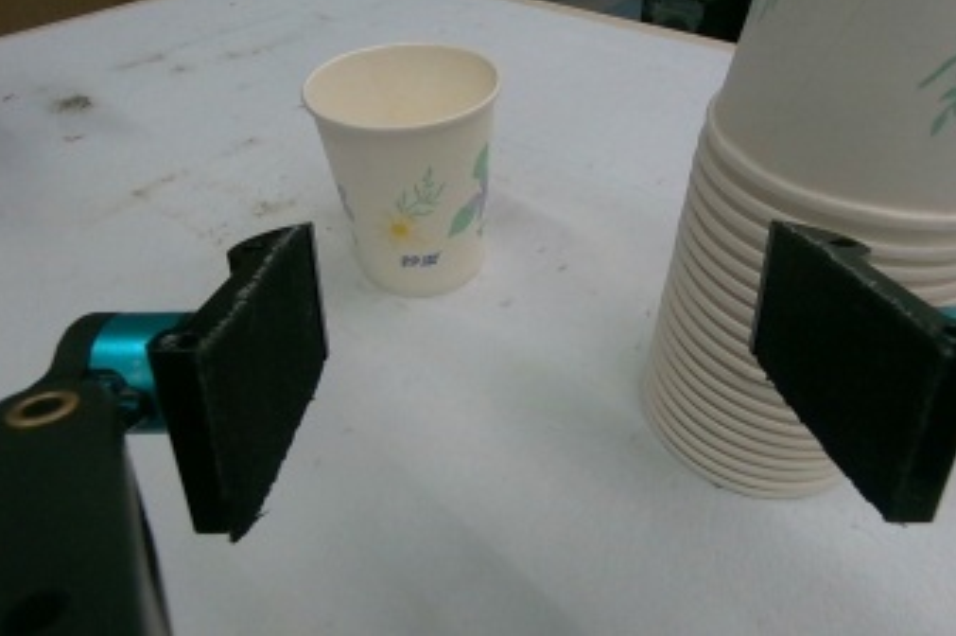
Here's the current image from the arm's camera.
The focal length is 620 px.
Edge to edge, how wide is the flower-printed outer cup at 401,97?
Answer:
5.4 centimetres
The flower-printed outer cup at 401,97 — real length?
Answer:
9.8 centimetres
